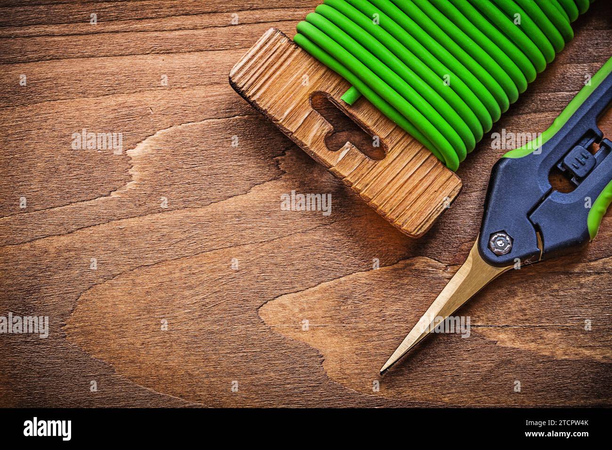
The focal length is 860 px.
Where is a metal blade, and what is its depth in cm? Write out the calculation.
Position in the image: (450, 300)
Edge pixels: (381, 372), (486, 263)
Size in the image = √((486 - 381)² + (372 - 263)²) = 151 px
True size ≈ 4.5 cm
Distance = focal length × true size / size in the image = 860 × 4.5 / 151 = 25.6 cm
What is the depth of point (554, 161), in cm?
25.8
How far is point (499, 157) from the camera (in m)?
0.27
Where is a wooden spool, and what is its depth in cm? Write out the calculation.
Position in the image: (371, 179)
Edge pixels: (246, 54), (440, 213)
Size in the image = √((440 - 246)² + (213 - 54)²) = 251 px
True size ≈ 7.6 cm
Distance = focal length × true size / size in the image = 860 × 7.6 / 251 = 26.0 cm
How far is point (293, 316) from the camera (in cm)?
26.6
